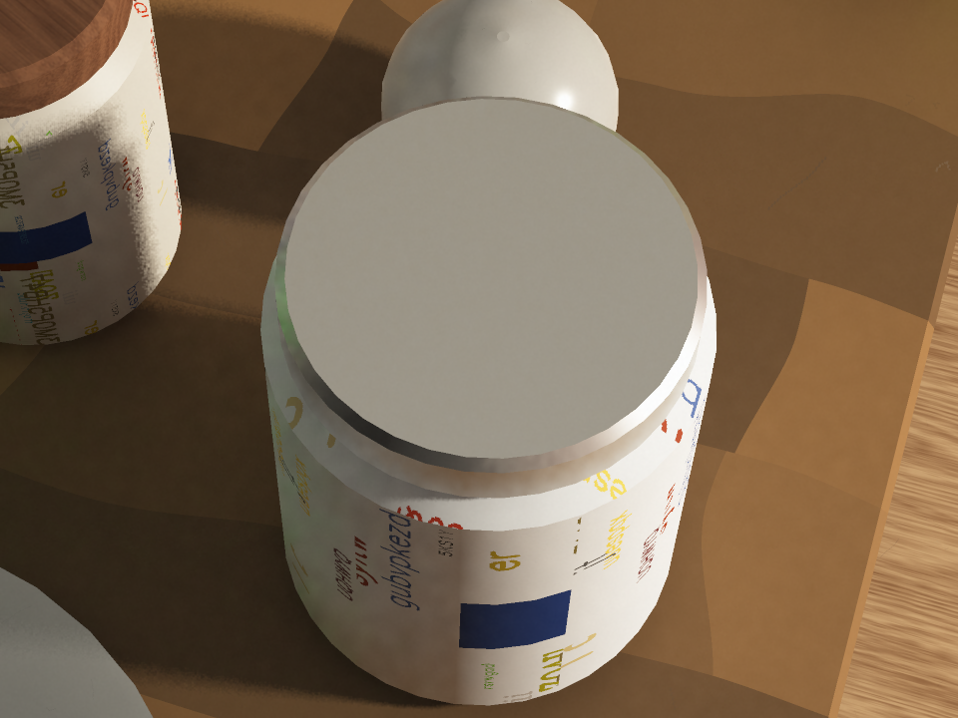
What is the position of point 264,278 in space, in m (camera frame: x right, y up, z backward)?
(-0.052, 0.019, -0.628)

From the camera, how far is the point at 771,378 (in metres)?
0.618

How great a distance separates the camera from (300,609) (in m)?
0.588

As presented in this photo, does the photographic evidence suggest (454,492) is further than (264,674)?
No

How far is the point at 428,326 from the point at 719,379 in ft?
0.488

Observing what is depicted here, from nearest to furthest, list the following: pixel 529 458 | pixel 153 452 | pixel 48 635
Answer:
1. pixel 529 458
2. pixel 48 635
3. pixel 153 452

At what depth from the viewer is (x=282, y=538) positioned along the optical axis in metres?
0.596

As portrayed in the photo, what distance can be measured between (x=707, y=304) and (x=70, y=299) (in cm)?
16.4

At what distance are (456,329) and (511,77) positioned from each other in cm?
12.1

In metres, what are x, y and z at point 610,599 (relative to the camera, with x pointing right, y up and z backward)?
(0.027, -0.050, -0.541)

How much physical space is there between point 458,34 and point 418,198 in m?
0.107

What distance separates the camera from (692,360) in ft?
1.606

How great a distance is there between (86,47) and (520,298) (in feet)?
0.357

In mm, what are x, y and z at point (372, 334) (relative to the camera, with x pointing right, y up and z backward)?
(-20, 5, -485)

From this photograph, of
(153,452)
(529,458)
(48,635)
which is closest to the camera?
(529,458)

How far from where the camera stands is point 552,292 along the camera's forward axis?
490 millimetres

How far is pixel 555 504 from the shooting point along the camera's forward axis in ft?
1.602

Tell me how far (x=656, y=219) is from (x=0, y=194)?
0.146 m

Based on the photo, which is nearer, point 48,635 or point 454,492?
point 454,492

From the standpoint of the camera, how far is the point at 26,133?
21.11 inches

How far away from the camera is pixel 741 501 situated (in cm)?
60.3

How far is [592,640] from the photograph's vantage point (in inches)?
21.91

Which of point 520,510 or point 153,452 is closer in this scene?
point 520,510
